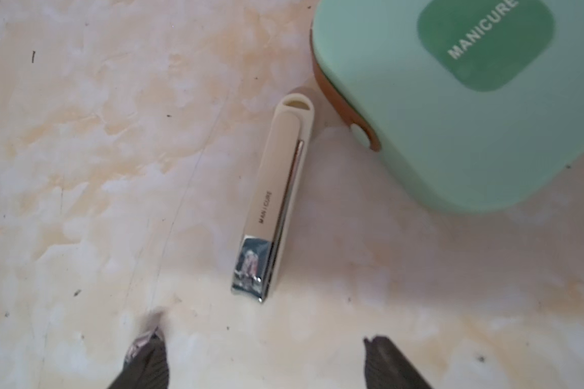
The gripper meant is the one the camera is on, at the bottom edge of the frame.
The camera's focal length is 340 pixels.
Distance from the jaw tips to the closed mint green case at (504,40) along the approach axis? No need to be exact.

8 cm.

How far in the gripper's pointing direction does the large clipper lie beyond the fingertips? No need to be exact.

The large clipper: 7 cm.

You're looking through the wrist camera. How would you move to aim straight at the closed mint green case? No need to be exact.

Move the gripper 9 cm right and 7 cm up.

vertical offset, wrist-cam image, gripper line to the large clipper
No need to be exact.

It's 1 cm up.

